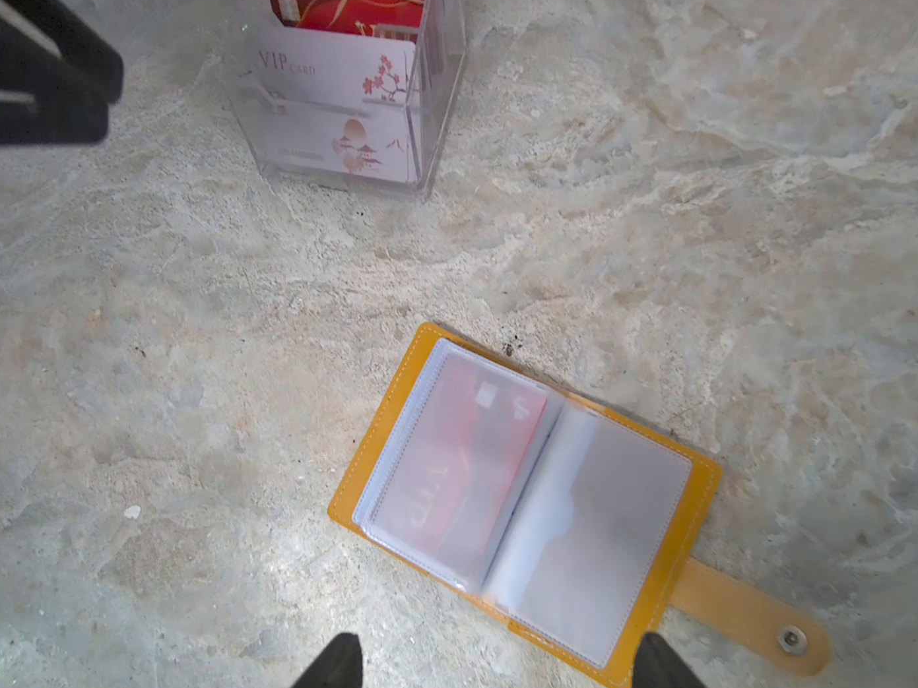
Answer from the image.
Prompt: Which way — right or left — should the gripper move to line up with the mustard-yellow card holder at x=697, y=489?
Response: right

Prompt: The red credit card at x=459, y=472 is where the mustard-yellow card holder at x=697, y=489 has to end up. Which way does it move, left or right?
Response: left

